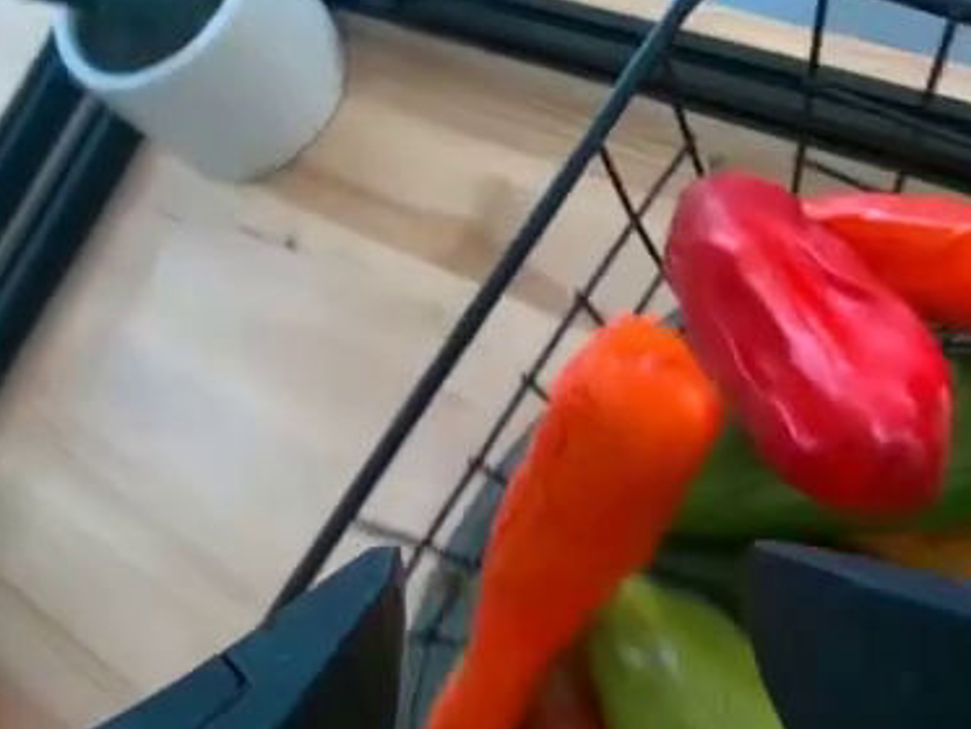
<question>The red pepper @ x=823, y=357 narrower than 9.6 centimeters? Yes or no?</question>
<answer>yes</answer>
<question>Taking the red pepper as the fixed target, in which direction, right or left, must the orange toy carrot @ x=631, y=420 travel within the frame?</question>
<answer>right</answer>
